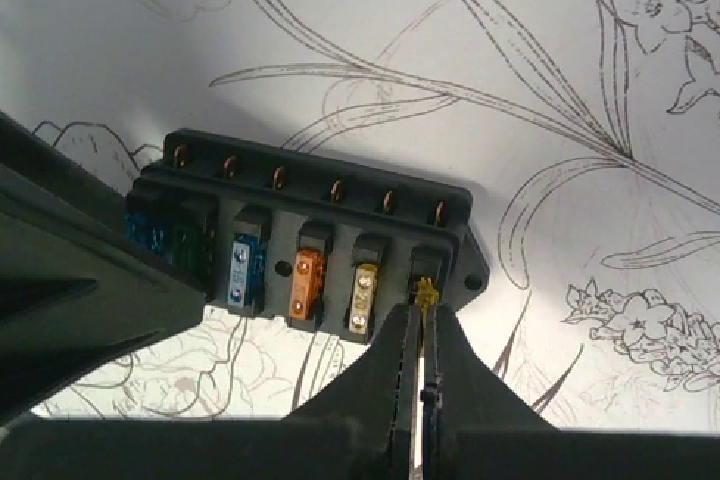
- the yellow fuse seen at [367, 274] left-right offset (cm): 1.1 to the left
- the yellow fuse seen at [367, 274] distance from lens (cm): 15.7
